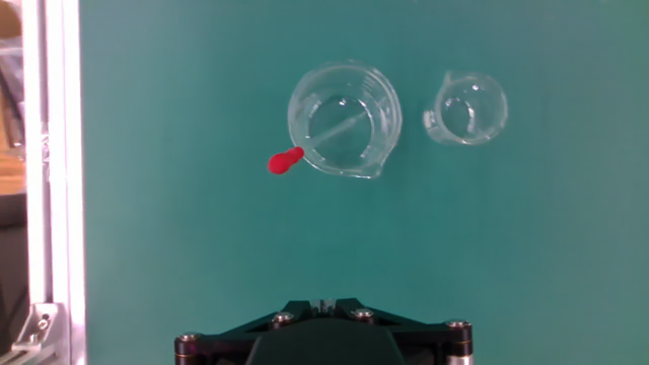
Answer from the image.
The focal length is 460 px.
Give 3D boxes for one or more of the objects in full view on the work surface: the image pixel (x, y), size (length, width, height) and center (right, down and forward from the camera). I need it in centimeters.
small glass beaker: [469, 108], [8.7, 7.2, 5.9], [13.6, -7.3, 42.6] cm

